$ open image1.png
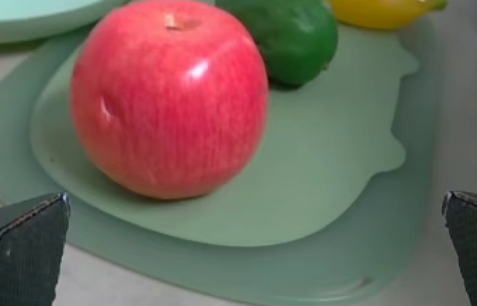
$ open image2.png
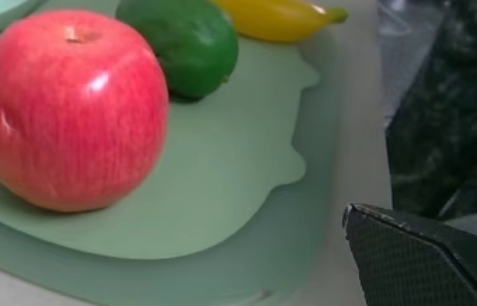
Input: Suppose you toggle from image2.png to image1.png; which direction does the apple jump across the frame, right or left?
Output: right
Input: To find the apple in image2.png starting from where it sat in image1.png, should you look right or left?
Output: left
